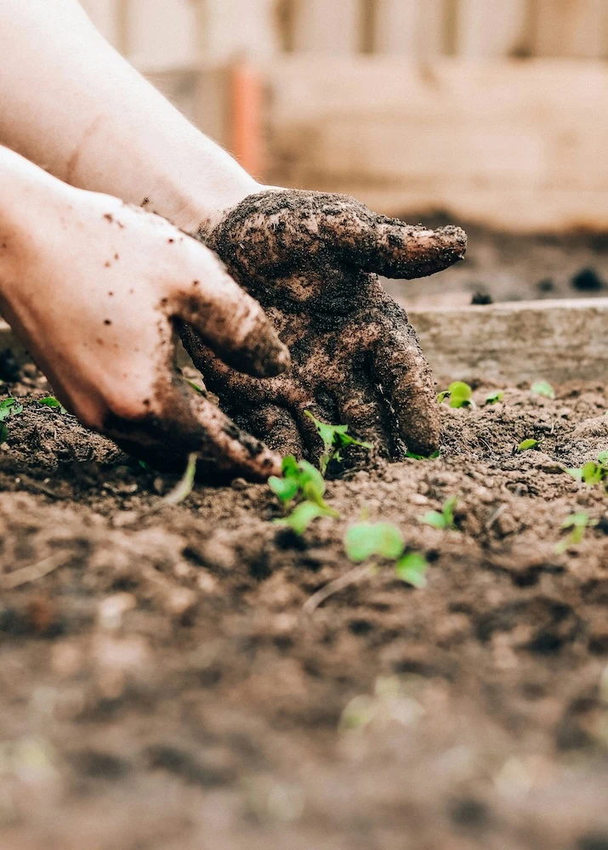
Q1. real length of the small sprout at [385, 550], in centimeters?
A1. 3.0 cm

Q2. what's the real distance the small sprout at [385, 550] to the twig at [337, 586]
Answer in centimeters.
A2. 2.0 cm

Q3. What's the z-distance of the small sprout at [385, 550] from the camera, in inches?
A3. 16.3 in

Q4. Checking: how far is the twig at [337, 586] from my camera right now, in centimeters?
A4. 41.5 cm

